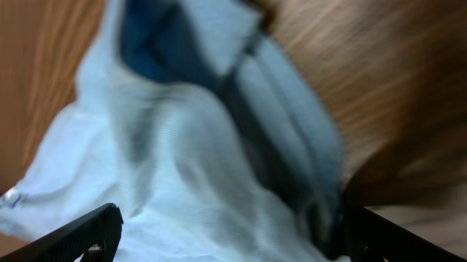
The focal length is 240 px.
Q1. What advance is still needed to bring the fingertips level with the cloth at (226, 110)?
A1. 2.5 cm or so.

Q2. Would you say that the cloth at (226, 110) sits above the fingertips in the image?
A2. Yes.

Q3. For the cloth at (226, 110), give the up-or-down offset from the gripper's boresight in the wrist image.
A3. 3.6 cm up.

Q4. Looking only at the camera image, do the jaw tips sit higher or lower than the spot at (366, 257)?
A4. In the camera image, the jaw tips appear higher than the spot at (366, 257).

